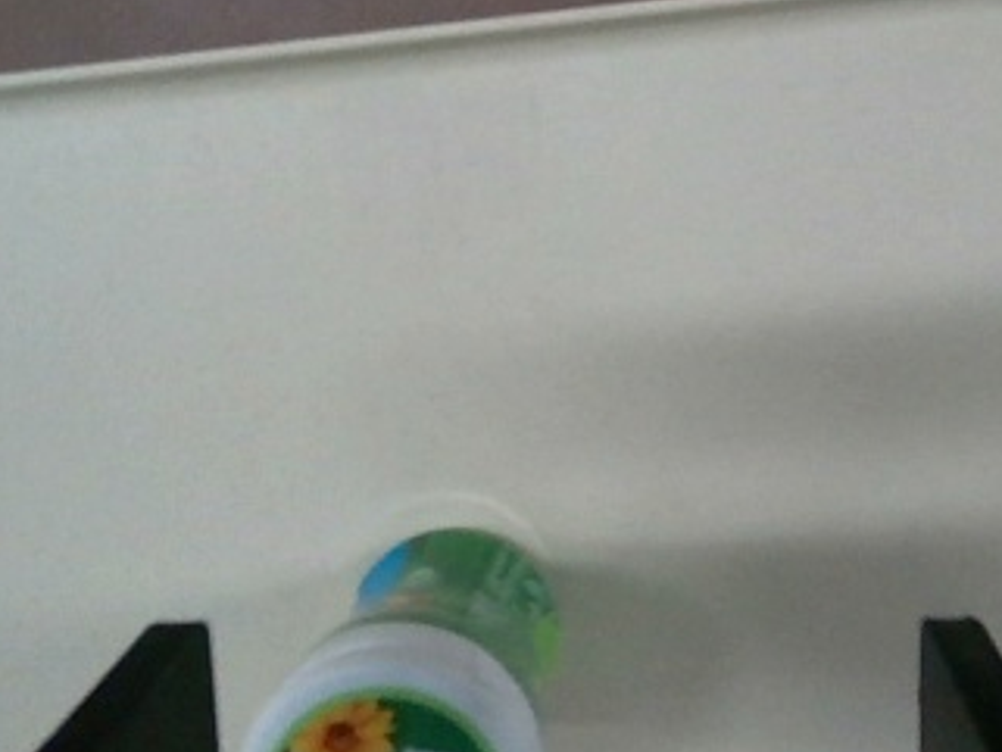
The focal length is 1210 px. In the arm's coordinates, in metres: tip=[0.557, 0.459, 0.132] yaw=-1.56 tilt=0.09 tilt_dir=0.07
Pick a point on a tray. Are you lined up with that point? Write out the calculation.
Tray: at (769, 291)
Spot straight below the gripper: (614, 412)
Gap right in the picture ≈ 0.038 m
Gap up in the picture ≈ 0.029 m
Picture right, in the arm's axes = (cos(yaw), sin(yaw)) = (cos(-1.56), sin(-1.56)) = (0.011, -1.000)
Picture up, in the arm's axes = (-sin(yaw), cos(yaw)) = (1.000, 0.011)
Move = gap right * picture right + gap up * picture up = 0.038 * (0.011, -1.000) + 0.029 * (1.000, 0.011) = (0.029, -0.038) m
New position = tip + move = (0.557, 0.459) + (0.029, -0.038) = (0.586, 0.421) m
Distance to move = sqrt(0.029^2 + (-0.038)^2) = 0.048 m
Lined up (within 0.02 m)? 0.048 >= 0.02, so no
